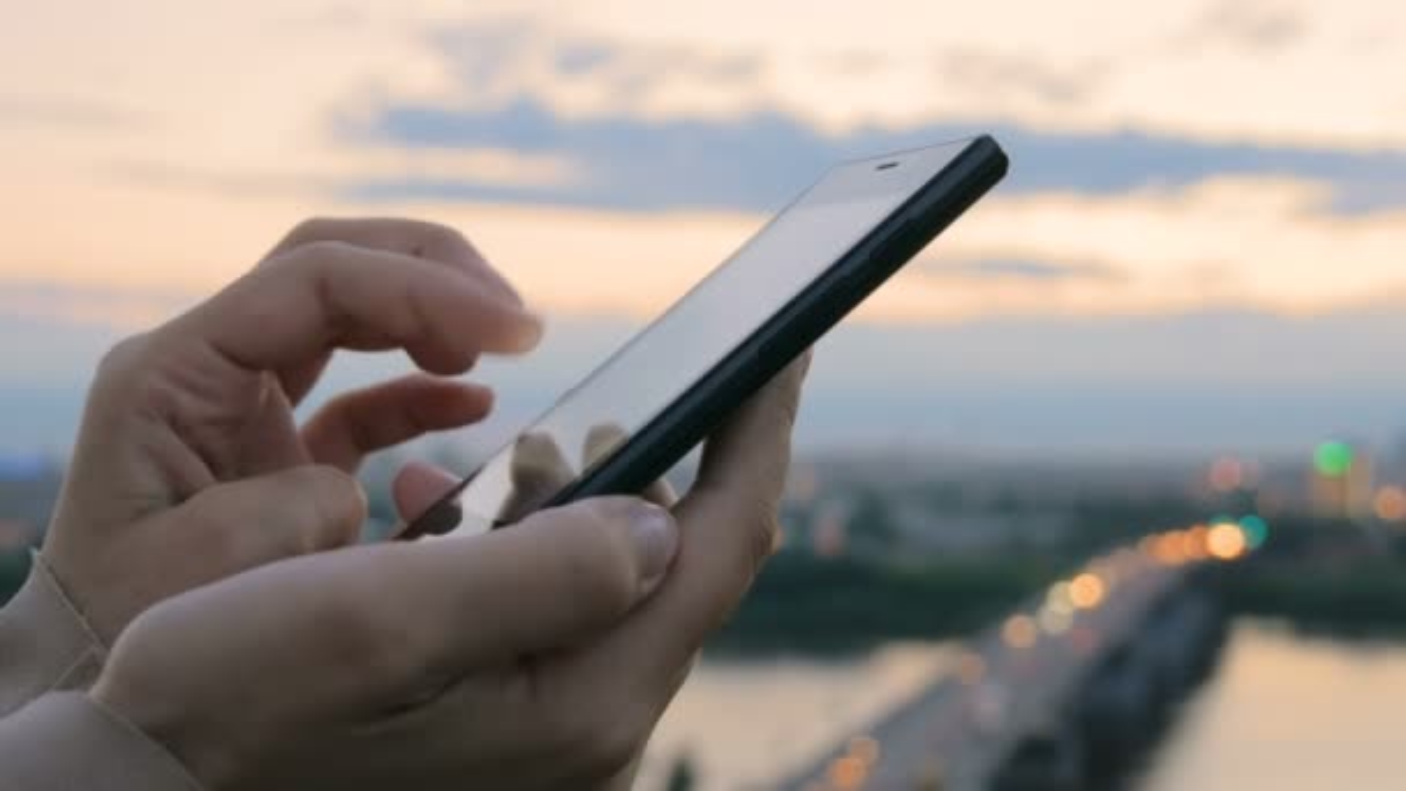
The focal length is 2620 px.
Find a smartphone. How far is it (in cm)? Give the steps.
Pixel: (724, 336)
Opposite edges: (401, 535), (988, 137)
Apparent size = √((988 - 401)² + (535 - 137)²) = 709 px
Actual size ≈ 13.0 cm
Depth = focal length × actual size / apparent size = 2620 × 13.0 / 709 = 48.0 cm
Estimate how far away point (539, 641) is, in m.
0.409
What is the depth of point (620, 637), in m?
0.424
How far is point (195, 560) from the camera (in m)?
0.514
